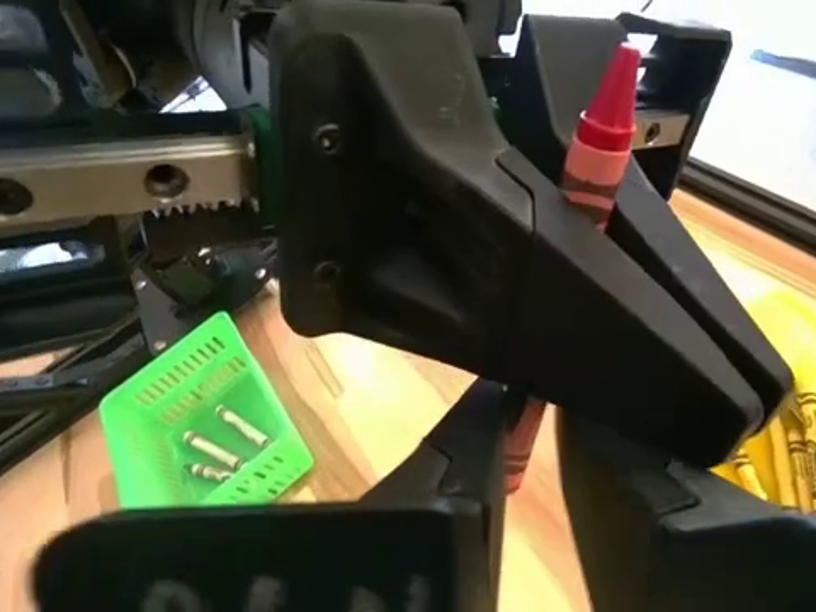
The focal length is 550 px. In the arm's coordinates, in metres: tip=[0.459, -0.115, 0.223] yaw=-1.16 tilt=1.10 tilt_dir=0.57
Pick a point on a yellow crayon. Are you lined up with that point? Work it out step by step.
Yellow crayon: at (747, 470)
Where the gripper would land if lowered straight down: (544, 400)
Gap right in the image ≈ 0.063 m
Gap up in the image ≈ 0.071 m (measured in the arm's xy plane; from this camera angle, the point appears below the landing spot)
Image right, in the arm's axes = (cos(yaw), sin(yaw)) = (cos(-1.16), sin(-1.16)) = (0.399, -0.917)
Image up, in the arm's axes = (-sin(yaw), cos(yaw)) = (0.917, 0.399)
Move = gap right · image right + gap up · image up = 0.063 · (0.399, -0.917) + 0.071 · (0.917, 0.399) = (0.090, -0.029) m
Target = tip + move = (0.459, -0.115) + (0.090, -0.029) = (0.549, -0.144) m
Length of the move = √(0.090² + (-0.029)²) = 0.095 m
Lined up (within 0.02 m)? 0.095 ≥ 0.02, so no
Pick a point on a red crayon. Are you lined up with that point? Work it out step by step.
Red crayon: at (600, 150)
Where the gripper would land if lowered straight down: (544, 400)
Gap right in the image ≈ 0.020 m
Gap up in the image ≈ 0.011 m
Image right, in the arm's axes = (cos(yaw), sin(yaw)) = (cos(-1.16), sin(-1.16)) = (0.399, -0.917)
Image up, in the arm's axes = (-sin(yaw), cos(yaw)) = (0.917, 0.399)
Move = gap right · image right + gap up · image up = 0.020 · (0.399, -0.917) + 0.011 · (0.917, 0.399) = (0.018, -0.014) m
Target = tip + move = (0.459, -0.115) + (0.018, -0.014) = (0.477, -0.129) m
Length of the move = √(0.018² + (-0.014)²) = 0.023 m
Lined up (within 0.02 m)? 0.023 ≥ 0.02, so no
